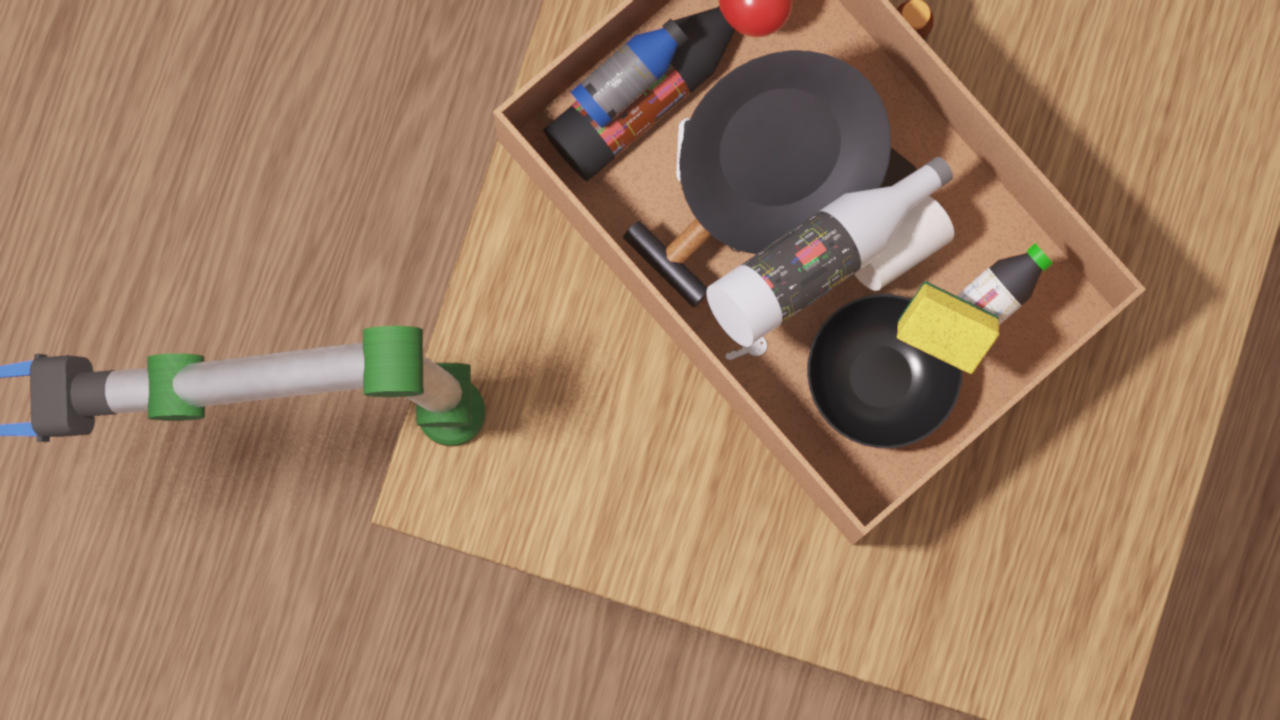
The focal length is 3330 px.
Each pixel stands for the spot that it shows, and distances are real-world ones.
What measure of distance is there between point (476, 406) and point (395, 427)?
2.963 ft

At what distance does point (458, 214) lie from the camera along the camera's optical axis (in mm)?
4579

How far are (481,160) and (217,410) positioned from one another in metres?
0.499

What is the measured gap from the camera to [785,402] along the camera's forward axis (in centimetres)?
369.0

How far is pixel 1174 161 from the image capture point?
146.87 inches

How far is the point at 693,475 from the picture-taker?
12.082 ft

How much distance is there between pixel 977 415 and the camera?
145.32 inches

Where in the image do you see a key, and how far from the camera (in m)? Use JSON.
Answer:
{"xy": [751, 350], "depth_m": 3.693}

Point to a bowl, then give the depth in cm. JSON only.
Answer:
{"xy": [878, 376], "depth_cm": 369.1}

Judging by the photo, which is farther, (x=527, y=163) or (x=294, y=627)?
(x=294, y=627)

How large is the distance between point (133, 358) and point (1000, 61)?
1.404 metres

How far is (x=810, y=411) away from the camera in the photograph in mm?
3690

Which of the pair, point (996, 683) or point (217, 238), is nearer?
point (996, 683)

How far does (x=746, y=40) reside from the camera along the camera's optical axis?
12.265ft

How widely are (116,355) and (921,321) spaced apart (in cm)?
143.5

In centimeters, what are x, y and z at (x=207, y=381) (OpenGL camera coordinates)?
(-43.2, -2.1, -332.4)

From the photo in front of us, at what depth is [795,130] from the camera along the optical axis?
140.14 inches

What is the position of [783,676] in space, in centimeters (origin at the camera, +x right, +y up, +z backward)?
(19.5, -42.9, -450.9)
